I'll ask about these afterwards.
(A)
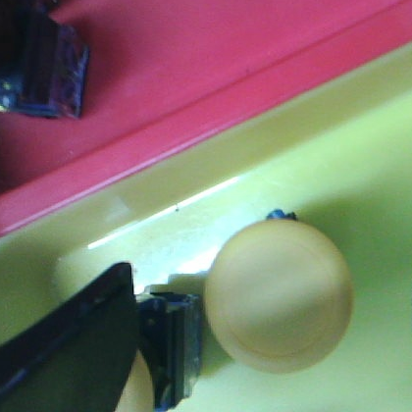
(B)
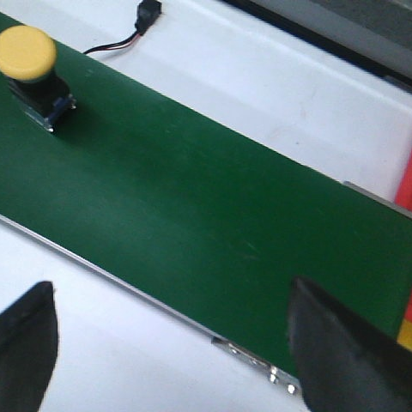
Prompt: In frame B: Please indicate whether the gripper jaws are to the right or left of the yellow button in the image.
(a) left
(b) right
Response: b

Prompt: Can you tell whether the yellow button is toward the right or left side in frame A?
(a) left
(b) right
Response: b

